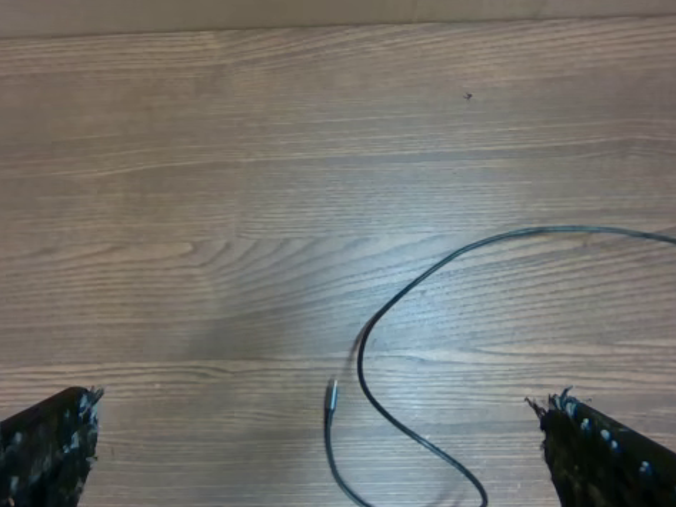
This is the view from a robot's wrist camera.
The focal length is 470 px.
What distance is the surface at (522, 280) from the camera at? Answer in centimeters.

It's 48.9 centimeters away.

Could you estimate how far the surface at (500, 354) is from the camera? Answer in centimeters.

The surface at (500, 354) sits about 47.3 centimeters away.

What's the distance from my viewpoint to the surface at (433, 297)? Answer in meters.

0.483 meters from the camera.

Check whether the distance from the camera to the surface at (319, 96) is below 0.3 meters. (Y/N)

N

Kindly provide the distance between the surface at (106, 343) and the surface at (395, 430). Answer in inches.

Around 12.0 inches, point to point.

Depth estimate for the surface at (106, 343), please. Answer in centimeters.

About 46.8 centimeters.

